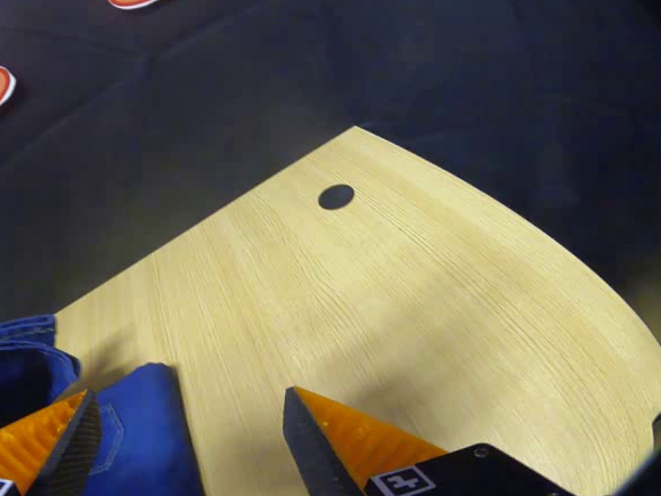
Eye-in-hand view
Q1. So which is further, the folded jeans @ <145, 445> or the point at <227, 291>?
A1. The point at <227, 291> is farther.

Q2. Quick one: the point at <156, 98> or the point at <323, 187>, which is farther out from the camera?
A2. The point at <323, 187> lies farther out.

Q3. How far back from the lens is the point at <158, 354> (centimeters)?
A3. About 41.9cm.

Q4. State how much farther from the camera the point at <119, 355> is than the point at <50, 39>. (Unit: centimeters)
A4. It's 16.6cm deeper.

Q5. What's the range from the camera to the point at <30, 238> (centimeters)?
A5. Its depth is about 42.3cm.

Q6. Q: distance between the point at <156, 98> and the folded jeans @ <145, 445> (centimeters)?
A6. approx 48.4cm

